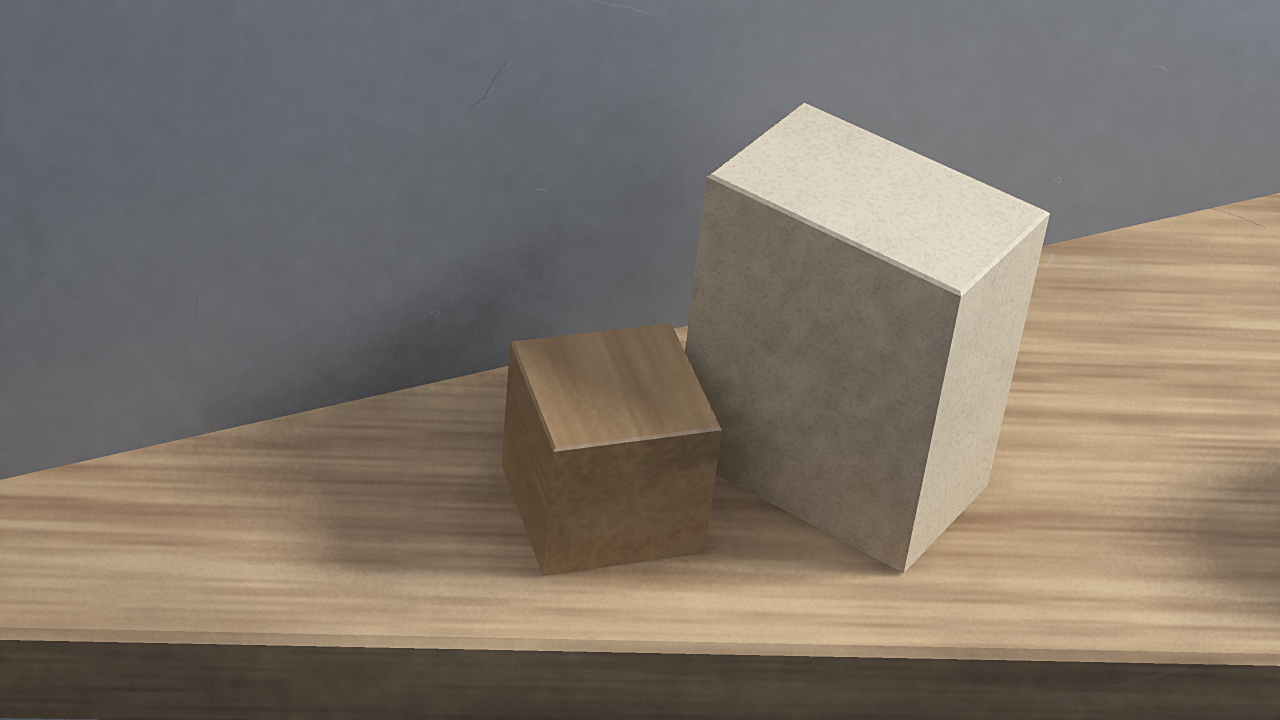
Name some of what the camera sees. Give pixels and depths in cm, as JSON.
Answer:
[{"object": "cube", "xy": [609, 448], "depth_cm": 59.3}]

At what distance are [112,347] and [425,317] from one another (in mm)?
81

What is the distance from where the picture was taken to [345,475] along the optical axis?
0.636 m

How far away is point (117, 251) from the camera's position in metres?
0.597

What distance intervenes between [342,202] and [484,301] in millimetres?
56

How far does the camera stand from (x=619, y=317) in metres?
0.681

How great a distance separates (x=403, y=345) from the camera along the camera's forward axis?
2.146 ft

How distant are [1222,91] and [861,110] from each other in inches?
4.81

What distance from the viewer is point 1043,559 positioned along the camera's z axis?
0.634 m

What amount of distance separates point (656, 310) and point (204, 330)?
127 millimetres

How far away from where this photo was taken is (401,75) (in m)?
0.602

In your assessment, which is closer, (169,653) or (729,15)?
(169,653)

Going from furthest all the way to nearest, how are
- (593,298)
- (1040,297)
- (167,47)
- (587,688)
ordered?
(1040,297) → (593,298) → (587,688) → (167,47)

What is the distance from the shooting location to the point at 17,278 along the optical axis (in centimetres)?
59.0

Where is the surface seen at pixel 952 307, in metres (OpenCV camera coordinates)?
(0.070, -0.012, 0.574)

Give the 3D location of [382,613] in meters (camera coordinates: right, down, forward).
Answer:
(-0.060, 0.059, 0.600)

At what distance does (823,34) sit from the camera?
0.651 metres
